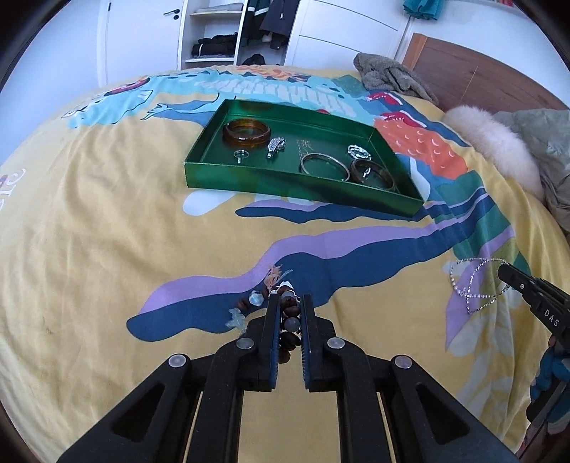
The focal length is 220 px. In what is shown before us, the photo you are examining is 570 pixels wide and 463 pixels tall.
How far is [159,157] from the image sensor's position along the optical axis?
244mm

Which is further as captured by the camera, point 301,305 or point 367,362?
point 301,305

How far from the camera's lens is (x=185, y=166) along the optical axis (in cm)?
20.2

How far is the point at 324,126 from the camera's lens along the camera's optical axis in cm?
37.9

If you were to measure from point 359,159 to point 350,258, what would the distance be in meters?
0.180

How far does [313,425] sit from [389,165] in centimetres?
37.8

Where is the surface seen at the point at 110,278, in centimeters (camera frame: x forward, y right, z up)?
(14.7, -16.2, -3.2)

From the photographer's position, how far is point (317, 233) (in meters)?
0.223

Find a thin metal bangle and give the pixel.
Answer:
[324, 166]

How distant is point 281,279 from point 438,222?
251 mm

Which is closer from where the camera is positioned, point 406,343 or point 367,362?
point 367,362

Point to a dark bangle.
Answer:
[372, 173]

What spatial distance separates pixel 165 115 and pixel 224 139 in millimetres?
163

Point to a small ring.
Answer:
(241, 155)

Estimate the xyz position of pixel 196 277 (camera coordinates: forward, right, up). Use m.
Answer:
(0.168, -0.077, -0.029)

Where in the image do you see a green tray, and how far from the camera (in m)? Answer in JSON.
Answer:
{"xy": [271, 178], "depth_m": 0.225}

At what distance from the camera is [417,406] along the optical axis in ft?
0.133

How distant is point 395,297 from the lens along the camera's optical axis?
0.198 m

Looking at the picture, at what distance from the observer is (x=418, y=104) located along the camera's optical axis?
53.8 cm

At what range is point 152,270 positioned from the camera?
16.2cm

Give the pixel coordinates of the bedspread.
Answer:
(89, 232)

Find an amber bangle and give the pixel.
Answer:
(247, 133)

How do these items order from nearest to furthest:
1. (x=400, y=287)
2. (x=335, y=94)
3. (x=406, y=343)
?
(x=406, y=343) → (x=400, y=287) → (x=335, y=94)
